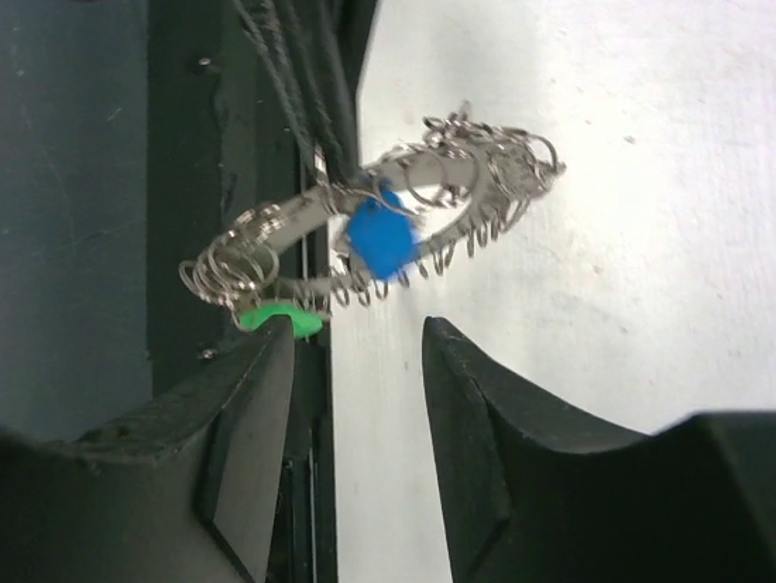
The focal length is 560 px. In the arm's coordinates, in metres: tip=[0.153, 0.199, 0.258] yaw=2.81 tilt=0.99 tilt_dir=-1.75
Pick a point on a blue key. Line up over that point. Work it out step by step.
Blue key: at (381, 235)
Where the gripper would land: (443, 320)
Gap right in the image ≈ 0.004 m
Gap up in the image ≈ 0.027 m
Image right, in the arm's axes = (cos(yaw), sin(yaw)) = (cos(2.81), sin(2.81)) = (-0.946, 0.326)
Image up, in the arm's axes = (-sin(yaw), cos(yaw)) = (-0.326, -0.946)
Move = gap right × image right + gap up × image up = 0.004 × (-0.946, 0.326) + 0.027 × (-0.326, -0.946) = (-0.013, -0.024) m
Goal = tip + move = (0.153, 0.199) + (-0.013, -0.024) = (0.140, 0.175) m
Length of the move = √((-0.013)² + (-0.024)²) = 0.027 m
Already lined up (within 0.02 m)? 0.027 ≥ 0.02, so no
